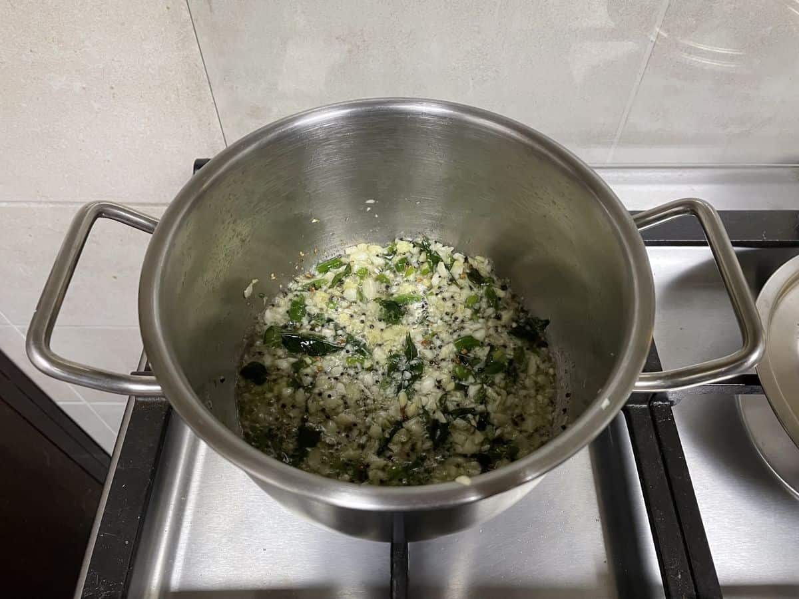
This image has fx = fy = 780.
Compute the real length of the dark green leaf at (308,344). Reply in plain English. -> The real-world length of the dark green leaf at (308,344) comes to approximately 1.5 inches.
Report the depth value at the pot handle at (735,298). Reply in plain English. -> The pot handle at (735,298) is at a depth of 14.3 inches.
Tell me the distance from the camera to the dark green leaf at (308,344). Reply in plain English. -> Relative to the camera, the dark green leaf at (308,344) sits at a depth of 18.4 inches.
